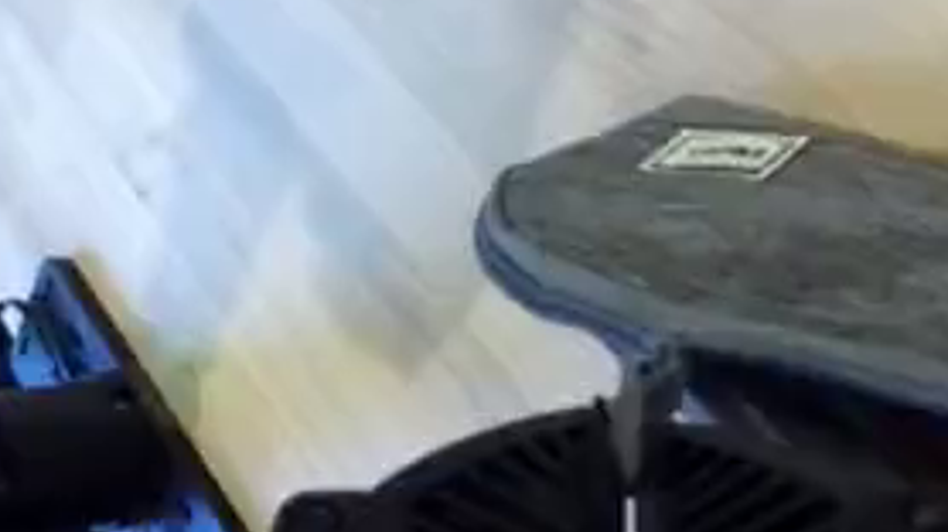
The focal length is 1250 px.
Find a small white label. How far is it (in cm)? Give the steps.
Pixel: (711, 151)
Edges: (660, 149), (793, 158)
Size in the image = √((793 - 660)² + (158 - 149)²) = 133 px
Real size ≈ 3.2 cm
Depth = focal length × real size / size in the image = 1250 × 3.2 / 133 = 30.1 cm
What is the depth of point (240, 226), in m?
0.502
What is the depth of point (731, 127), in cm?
31.3
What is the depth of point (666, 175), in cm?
28.4
